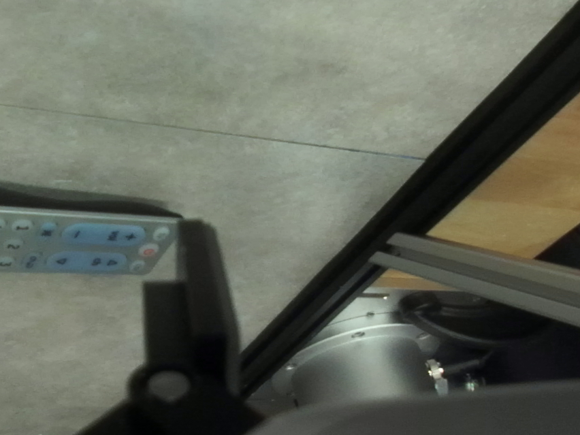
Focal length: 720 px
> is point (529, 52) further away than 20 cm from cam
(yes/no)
yes
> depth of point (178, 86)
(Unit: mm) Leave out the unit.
297
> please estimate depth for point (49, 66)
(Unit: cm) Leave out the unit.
26.9
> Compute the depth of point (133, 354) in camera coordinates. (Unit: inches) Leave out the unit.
19.2
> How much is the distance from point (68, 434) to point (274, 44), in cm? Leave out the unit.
42.1
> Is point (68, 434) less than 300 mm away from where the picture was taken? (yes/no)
no
